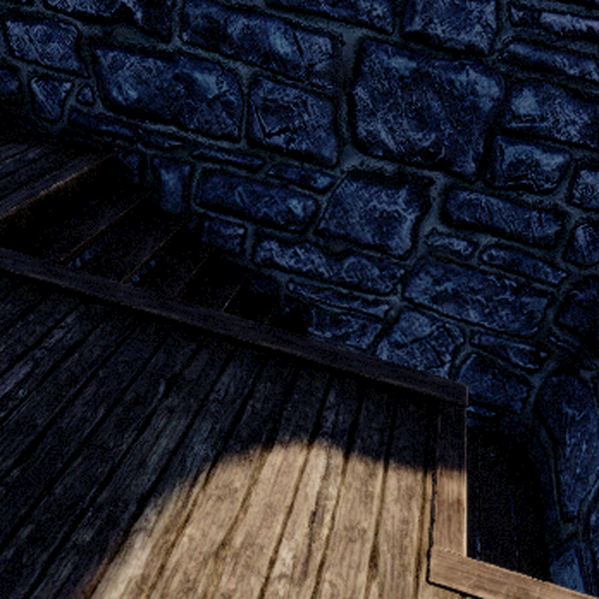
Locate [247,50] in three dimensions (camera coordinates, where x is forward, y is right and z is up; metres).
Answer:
(4.21, -0.39, 1.89)

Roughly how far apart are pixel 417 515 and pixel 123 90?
4013mm

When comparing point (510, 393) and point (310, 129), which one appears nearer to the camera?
point (310, 129)

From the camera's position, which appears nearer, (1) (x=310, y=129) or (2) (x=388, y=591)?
(2) (x=388, y=591)

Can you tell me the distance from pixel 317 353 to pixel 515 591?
1.48m

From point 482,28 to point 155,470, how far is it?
11.4 feet

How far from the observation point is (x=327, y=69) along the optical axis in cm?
413

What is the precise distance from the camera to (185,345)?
121 inches

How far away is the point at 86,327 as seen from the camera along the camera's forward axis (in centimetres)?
307

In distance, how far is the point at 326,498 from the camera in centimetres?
240

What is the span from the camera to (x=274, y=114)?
4.41 m

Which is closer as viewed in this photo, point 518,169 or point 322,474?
point 322,474

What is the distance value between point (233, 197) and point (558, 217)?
2713mm

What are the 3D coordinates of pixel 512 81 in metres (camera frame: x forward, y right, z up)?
(3.84, 1.52, 1.54)

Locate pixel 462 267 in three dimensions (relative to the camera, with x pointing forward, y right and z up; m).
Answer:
(4.67, 1.41, 0.27)

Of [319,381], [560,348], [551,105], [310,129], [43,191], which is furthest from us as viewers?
[560,348]

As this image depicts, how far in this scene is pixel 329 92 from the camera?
4.21 meters

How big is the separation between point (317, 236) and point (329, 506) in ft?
9.51

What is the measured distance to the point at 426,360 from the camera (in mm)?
5276

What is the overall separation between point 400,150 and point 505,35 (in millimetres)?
1065

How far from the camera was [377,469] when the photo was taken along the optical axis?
2.58 meters

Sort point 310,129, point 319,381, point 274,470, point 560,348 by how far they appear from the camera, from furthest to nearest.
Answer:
point 560,348 > point 310,129 > point 319,381 > point 274,470

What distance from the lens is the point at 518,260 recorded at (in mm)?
4507
